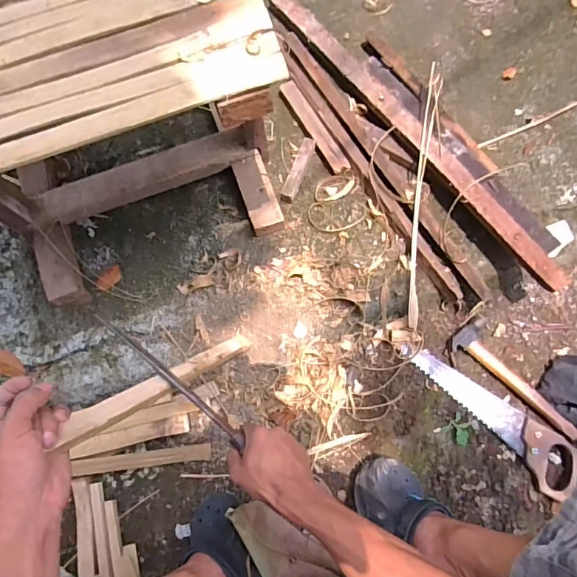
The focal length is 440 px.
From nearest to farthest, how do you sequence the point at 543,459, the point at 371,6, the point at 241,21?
1. the point at 241,21
2. the point at 543,459
3. the point at 371,6

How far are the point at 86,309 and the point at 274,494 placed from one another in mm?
526

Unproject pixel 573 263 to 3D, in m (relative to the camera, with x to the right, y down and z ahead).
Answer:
(0.504, -0.041, 0.810)

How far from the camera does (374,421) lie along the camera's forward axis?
0.769 meters

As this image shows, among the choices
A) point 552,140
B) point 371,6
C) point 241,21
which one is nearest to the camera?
point 241,21

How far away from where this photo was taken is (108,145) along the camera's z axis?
884 mm

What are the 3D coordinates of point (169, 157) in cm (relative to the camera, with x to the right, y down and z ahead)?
(-21.9, -23.6, 81.2)

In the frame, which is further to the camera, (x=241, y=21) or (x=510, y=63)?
(x=510, y=63)

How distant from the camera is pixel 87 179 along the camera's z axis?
0.806m

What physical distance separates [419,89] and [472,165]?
0.180 meters

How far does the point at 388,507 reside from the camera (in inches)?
24.59

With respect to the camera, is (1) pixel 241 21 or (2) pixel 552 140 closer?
(1) pixel 241 21

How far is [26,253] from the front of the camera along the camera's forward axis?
83.8 centimetres

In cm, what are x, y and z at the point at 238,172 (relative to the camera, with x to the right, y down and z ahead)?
(-9.3, -20.8, 81.4)

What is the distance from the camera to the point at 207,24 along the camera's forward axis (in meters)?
0.498

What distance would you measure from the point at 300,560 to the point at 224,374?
338mm

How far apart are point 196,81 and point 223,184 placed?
1.227ft

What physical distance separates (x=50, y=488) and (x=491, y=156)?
0.856m

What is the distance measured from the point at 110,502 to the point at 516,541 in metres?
0.647

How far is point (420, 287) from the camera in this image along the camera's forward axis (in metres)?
0.798

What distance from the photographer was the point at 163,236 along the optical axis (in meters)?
0.838

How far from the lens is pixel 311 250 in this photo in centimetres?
81.5
